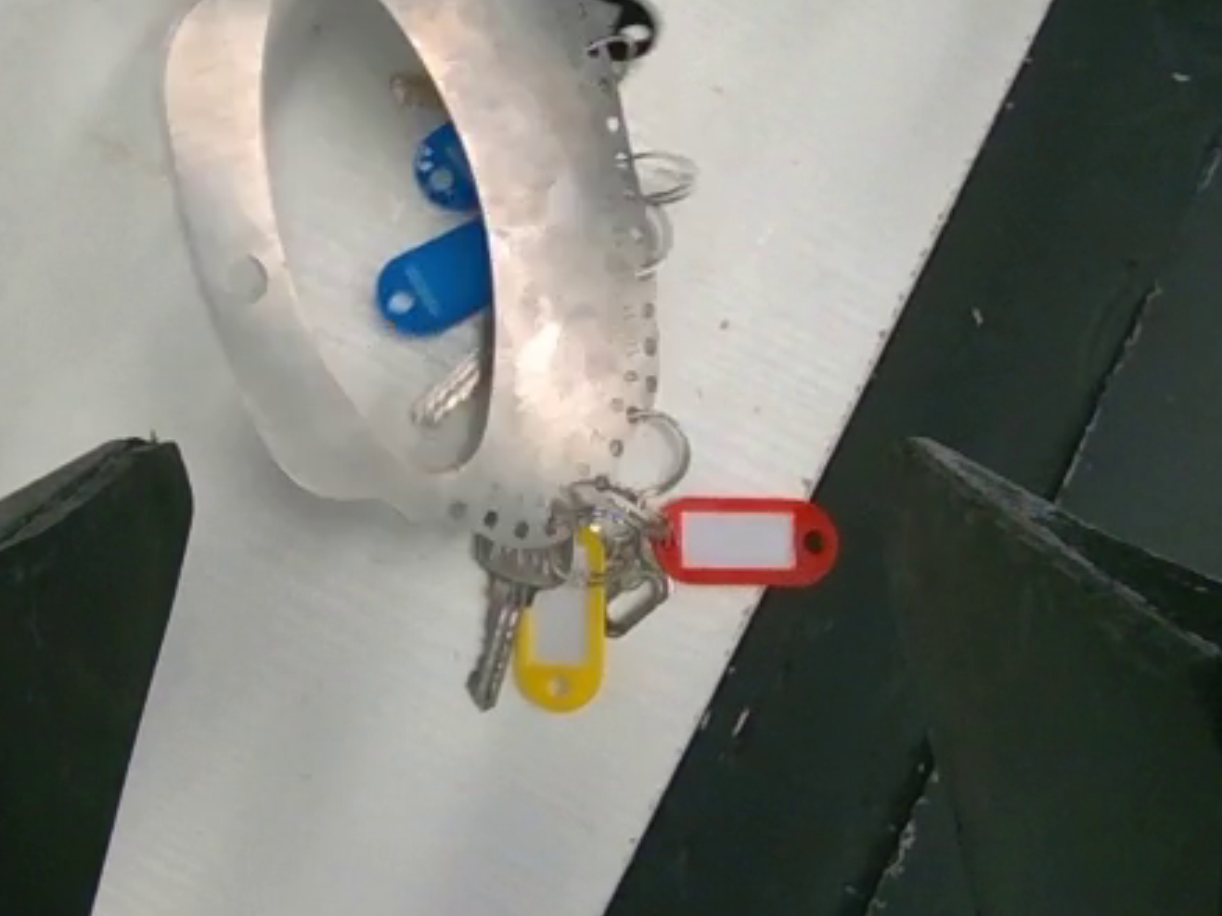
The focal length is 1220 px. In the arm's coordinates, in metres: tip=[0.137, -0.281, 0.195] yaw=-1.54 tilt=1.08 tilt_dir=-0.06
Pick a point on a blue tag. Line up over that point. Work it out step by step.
Blue tag: at (438, 277)
Going straight down, the gripper lands at: (438, 510)
Error right in the picture ≈ -0.001 m
Error up in the picture ≈ 0.058 m
Picture right, in the arm's axes = (cos(yaw), sin(yaw)) = (cos(-1.54), sin(-1.54)) = (0.031, -1.000)
Picture up, in the arm's axes = (-sin(yaw), cos(yaw)) = (1.000, 0.031)
Move = error right * picture right + error up * picture up = -0.001 * (0.031, -1.000) + 0.058 * (1.000, 0.031) = (0.058, 0.003) m
Goal = tip + move = (0.137, -0.281) + (0.058, 0.003) = (0.195, -0.278) m
Distance to move = sqrt(0.058^2 + 0.003^2) = 0.058 m
Already lined up (within 0.02 m)? 0.058 >= 0.02, so no
